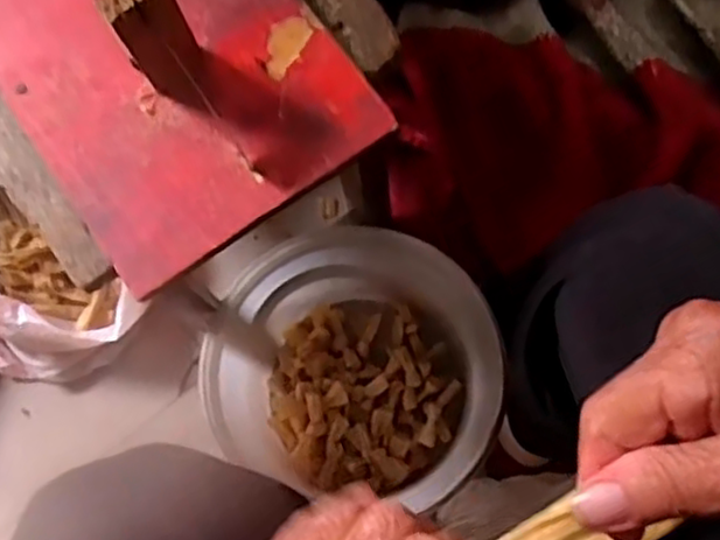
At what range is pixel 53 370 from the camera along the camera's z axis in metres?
0.843

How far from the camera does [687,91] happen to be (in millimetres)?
710

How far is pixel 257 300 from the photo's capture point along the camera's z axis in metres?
0.704

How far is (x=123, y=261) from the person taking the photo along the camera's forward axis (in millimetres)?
421

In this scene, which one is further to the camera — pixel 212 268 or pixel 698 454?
pixel 212 268

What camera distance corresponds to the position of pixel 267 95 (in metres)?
0.440

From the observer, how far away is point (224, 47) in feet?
1.472

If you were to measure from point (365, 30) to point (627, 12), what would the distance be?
453 millimetres

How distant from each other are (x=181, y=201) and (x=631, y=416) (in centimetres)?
27.5

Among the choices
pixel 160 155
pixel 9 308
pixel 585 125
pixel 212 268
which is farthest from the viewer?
pixel 212 268

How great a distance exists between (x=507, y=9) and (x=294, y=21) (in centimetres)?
42.0

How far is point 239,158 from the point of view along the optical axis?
16.98 inches

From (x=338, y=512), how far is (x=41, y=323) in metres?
0.626

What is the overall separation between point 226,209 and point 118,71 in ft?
0.346

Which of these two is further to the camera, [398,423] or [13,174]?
[398,423]

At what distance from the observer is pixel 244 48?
447 millimetres

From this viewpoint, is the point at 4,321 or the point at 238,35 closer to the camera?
the point at 238,35

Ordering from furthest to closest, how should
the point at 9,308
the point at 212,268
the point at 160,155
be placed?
the point at 212,268, the point at 9,308, the point at 160,155

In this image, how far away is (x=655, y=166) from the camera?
70.4 cm

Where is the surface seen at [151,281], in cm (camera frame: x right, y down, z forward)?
(-10.8, 0.6, 41.6)

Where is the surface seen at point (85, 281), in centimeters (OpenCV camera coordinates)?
(-14.8, 0.6, 43.5)

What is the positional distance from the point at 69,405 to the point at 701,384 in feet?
2.516

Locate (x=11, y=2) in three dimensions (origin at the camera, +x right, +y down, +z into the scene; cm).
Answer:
(-20.0, -15.3, 46.3)
